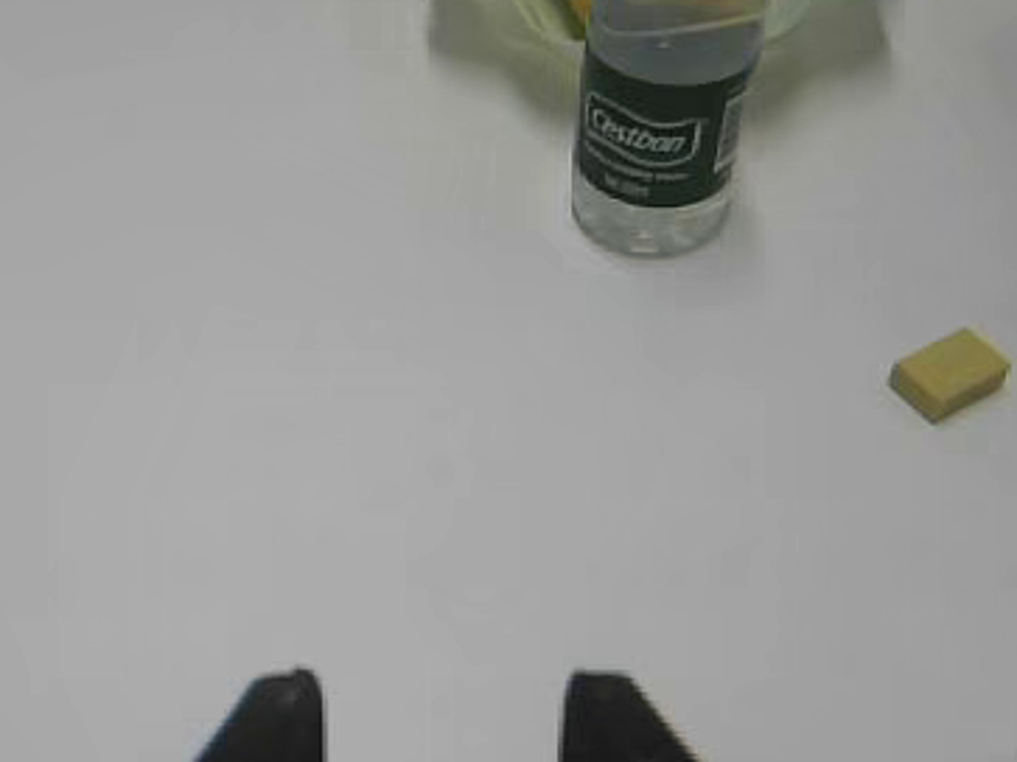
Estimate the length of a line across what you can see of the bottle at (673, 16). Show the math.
True span ~ 5.4 cm
Endpoints: (593, 7), (760, 26)
Apparent span = sqrt((760 - 593)**2 + (26 - 7)**2) = 168 px
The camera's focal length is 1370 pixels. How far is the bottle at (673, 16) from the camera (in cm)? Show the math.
Distance = focal length * true span / apparent span = 1370 * 5.4 / 168 = 44.0 cm
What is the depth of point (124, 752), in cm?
37.6
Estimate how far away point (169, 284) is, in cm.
49.6
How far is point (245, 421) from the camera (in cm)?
45.2
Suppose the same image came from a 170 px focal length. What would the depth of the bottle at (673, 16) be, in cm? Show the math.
Distance = focal length * true span / apparent span = 170 * 5.4 / 168 = 5.5 cm
